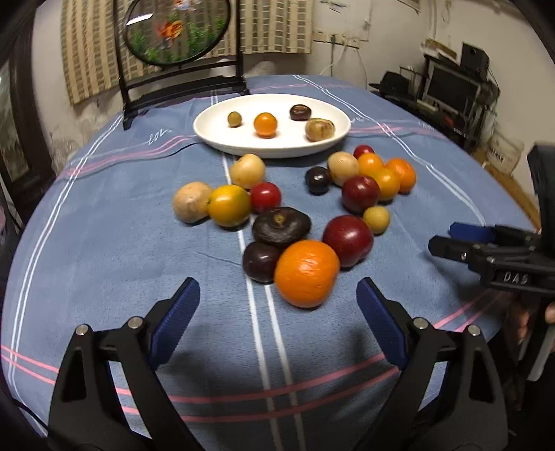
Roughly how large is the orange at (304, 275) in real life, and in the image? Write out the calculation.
True span ~ 4.5 cm
Edge pixels: (290, 304), (321, 242)
Apparent span = sqrt((321 - 290)**2 + (304 - 242)**2) = 69 px
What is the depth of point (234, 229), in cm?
19.4
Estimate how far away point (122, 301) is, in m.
0.135
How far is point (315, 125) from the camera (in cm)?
28.1
